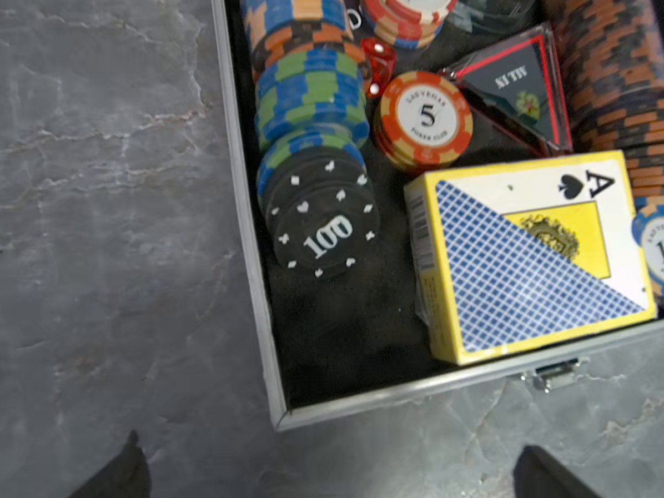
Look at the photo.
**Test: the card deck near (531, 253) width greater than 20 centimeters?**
No

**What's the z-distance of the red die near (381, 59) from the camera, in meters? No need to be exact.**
0.15 meters

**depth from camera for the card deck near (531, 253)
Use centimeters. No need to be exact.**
14 centimeters

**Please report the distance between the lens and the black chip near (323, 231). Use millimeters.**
127 millimeters

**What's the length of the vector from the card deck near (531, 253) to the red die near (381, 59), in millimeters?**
91 millimeters

